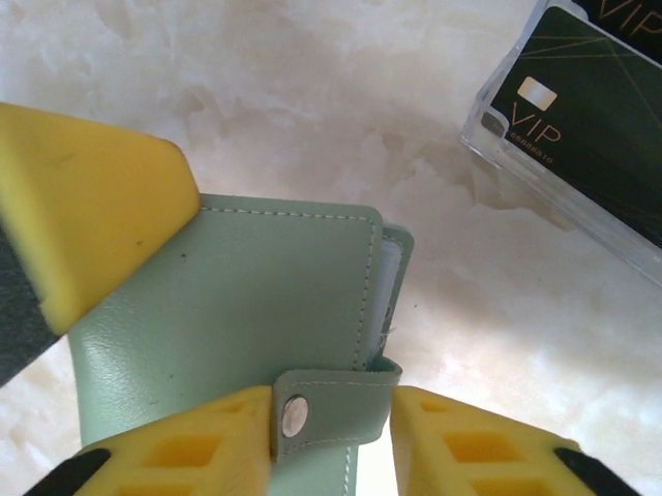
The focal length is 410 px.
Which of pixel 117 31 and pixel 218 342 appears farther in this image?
pixel 117 31

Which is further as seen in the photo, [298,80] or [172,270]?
[298,80]

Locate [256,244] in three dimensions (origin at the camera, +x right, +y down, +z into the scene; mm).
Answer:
(-17, -2, 90)

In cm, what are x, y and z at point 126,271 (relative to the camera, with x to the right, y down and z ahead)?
(-3.3, 0.3, 6.6)

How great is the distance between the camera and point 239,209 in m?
0.09

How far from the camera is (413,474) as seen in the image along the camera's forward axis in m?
0.07

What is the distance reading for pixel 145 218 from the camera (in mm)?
71

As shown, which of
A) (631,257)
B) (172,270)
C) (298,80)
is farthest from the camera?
(298,80)

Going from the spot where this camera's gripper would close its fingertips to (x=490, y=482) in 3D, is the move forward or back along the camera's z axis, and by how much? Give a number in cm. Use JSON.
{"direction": "back", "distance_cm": 3.6}

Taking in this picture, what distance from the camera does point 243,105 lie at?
18.4cm

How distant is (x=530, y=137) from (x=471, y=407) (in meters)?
0.11

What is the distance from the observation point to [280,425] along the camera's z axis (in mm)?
91

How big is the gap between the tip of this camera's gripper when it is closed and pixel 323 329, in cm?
1.8

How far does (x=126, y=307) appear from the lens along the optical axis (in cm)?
8.6

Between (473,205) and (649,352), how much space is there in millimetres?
82

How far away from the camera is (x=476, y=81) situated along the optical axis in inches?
6.24

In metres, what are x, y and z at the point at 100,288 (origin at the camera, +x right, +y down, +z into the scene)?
(-0.035, 0.006, 0.062)

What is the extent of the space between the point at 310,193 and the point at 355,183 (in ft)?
0.07

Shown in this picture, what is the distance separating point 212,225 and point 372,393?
2.29 inches

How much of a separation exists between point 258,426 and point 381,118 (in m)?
0.13

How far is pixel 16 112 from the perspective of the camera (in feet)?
0.17

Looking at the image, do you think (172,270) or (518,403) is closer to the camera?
(172,270)

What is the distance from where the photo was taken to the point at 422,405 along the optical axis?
7.9 centimetres

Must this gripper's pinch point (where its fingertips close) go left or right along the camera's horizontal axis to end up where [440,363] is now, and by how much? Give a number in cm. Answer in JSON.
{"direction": "right", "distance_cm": 4.3}

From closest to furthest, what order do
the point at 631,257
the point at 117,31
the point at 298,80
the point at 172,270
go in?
1. the point at 172,270
2. the point at 631,257
3. the point at 298,80
4. the point at 117,31

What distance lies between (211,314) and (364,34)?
0.14 m

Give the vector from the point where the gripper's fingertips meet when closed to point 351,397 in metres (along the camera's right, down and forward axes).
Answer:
(0.004, 0.001, 0.008)
